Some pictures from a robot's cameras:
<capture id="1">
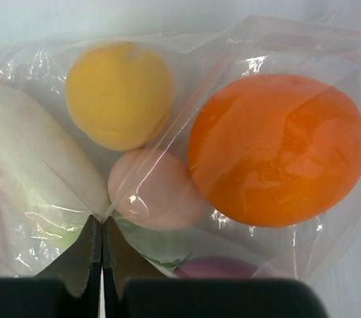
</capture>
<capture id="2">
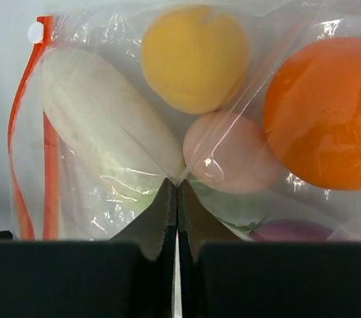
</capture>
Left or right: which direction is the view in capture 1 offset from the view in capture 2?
Right
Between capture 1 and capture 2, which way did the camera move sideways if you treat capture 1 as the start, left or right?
Left
